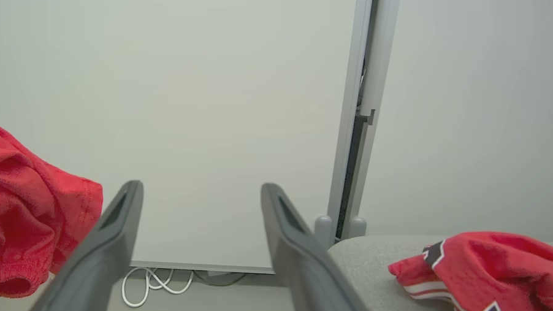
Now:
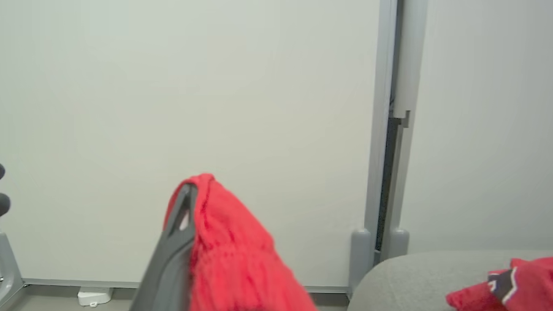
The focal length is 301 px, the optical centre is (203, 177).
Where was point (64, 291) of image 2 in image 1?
hidden
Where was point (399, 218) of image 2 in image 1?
[358, 208]
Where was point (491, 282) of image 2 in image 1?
[425, 252]
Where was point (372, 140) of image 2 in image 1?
[340, 135]
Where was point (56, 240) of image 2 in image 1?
hidden
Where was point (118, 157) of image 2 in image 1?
[99, 135]
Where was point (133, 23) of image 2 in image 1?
[122, 3]
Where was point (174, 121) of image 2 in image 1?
[156, 103]
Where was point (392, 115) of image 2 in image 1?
[359, 113]
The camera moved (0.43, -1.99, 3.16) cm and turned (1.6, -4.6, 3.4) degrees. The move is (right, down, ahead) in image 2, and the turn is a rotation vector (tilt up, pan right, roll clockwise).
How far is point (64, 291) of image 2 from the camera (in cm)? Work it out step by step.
Same point in image 1: hidden, so can't triangulate
Estimated depth ≈ 95.3 cm
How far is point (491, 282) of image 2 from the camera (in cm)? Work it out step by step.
Same point in image 1: (425, 252)
Lens distortion: too large to triangulate
Estimated depth ≈ 24.2 cm
